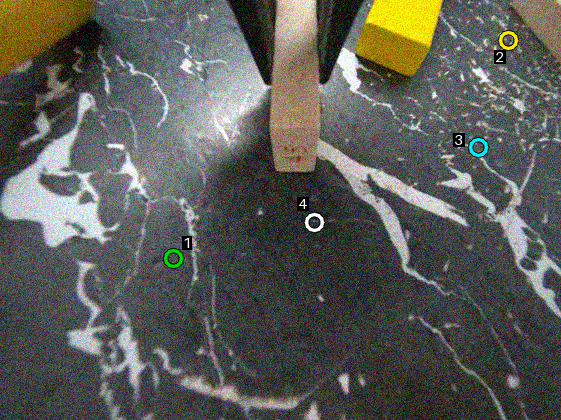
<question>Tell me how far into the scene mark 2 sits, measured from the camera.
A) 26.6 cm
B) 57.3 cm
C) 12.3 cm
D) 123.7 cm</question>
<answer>C) 12.3 cm</answer>
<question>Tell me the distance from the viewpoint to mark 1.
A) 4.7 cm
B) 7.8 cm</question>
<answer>B) 7.8 cm</answer>
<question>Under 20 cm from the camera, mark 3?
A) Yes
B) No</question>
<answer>A) Yes</answer>
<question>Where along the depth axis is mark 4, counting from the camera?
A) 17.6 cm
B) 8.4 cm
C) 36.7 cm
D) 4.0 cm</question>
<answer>B) 8.4 cm</answer>
